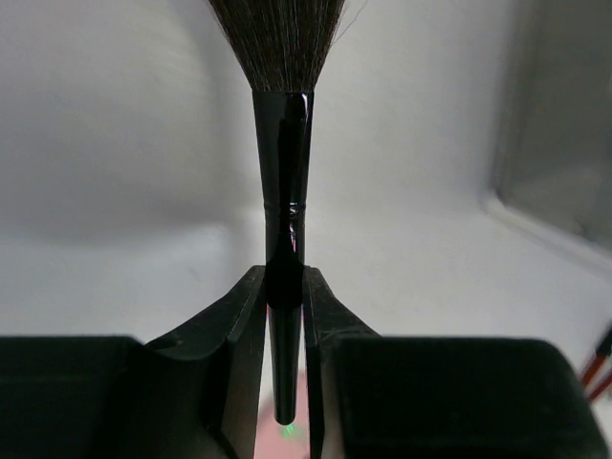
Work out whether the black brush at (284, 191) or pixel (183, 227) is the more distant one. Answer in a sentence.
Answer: For the black brush at (284, 191) versus pixel (183, 227), the deeper object is pixel (183, 227).
